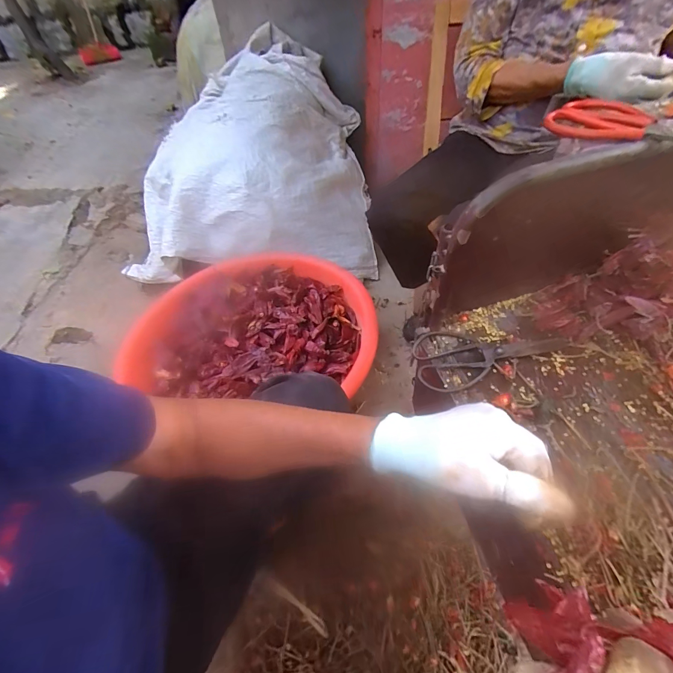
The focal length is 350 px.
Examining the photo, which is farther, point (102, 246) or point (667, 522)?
point (102, 246)

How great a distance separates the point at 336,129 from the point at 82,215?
115.7 centimetres

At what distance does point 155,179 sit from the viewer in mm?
1067

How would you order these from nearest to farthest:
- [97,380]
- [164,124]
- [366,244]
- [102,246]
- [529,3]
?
[97,380] → [529,3] → [366,244] → [102,246] → [164,124]

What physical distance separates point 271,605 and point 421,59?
52.16 inches

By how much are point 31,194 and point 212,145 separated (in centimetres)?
115.2

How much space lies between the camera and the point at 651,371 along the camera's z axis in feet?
1.447

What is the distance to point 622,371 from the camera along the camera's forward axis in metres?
0.448

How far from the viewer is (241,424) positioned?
0.338m

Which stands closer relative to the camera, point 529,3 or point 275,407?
point 275,407

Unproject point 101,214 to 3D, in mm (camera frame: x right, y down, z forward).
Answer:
(-997, -517, 1469)

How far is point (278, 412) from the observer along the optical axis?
13.37 inches

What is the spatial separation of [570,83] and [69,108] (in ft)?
8.406

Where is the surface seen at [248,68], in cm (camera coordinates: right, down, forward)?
(-25.1, -76.6, 99.1)

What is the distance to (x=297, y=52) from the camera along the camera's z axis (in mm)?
985

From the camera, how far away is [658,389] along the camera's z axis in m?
0.427

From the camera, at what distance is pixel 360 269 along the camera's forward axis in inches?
45.15

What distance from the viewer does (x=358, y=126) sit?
1137mm

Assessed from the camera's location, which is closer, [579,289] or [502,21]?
[579,289]

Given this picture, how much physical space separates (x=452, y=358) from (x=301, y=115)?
34.62 inches

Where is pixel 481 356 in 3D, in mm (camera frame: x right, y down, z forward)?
(196, 27, 467)

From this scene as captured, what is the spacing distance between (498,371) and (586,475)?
14.6 cm

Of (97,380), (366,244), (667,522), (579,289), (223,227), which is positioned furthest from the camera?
(366,244)
